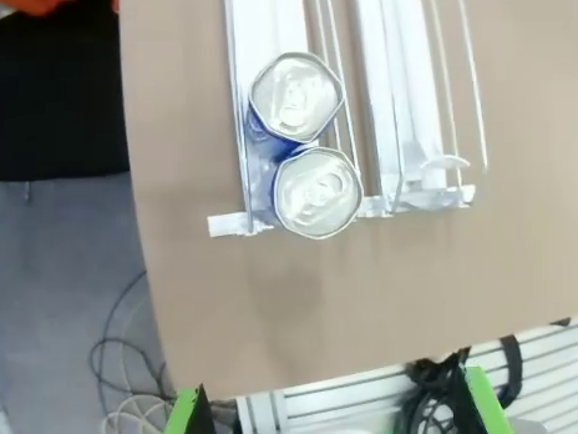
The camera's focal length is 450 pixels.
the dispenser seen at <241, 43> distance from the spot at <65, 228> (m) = 1.08
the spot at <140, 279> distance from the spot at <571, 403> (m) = 1.13
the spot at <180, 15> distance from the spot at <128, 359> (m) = 1.14
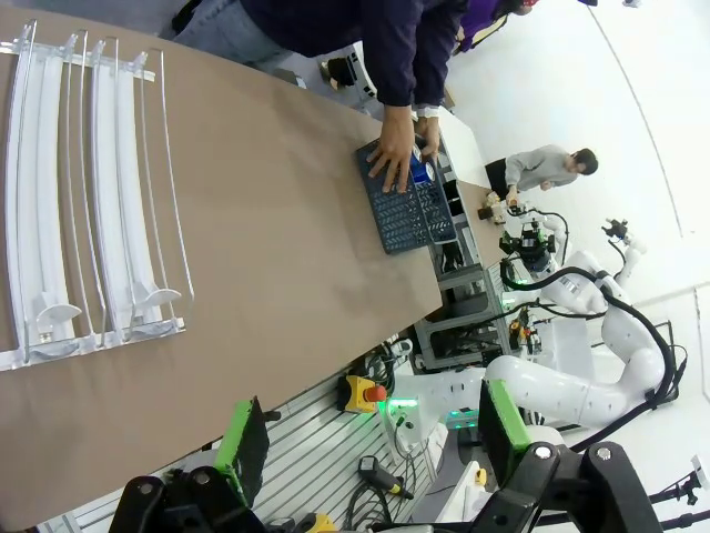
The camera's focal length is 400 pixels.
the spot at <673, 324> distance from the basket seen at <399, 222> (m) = 3.72
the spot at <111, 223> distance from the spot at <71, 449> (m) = 0.25
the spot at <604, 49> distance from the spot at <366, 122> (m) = 3.72
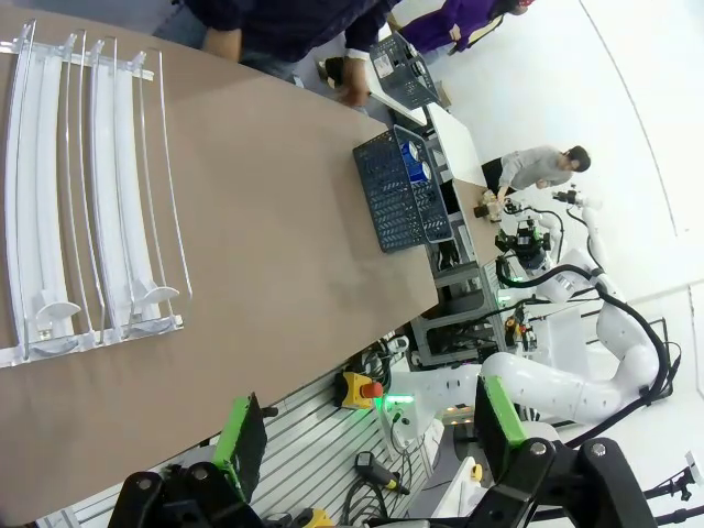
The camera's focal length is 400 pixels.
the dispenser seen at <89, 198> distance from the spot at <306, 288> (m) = 0.40
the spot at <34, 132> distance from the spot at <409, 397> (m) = 0.98
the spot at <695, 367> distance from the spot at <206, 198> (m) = 4.48
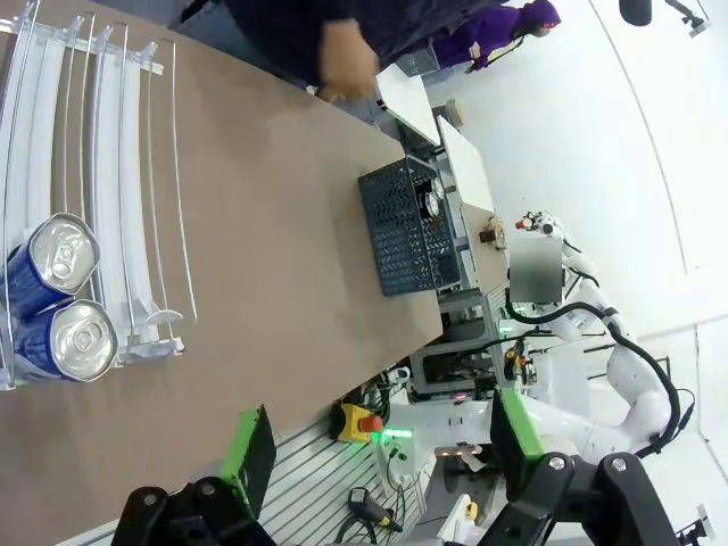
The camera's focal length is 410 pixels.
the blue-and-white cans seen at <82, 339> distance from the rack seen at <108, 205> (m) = 0.22
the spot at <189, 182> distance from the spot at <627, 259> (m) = 3.94
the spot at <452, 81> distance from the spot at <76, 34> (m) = 4.37
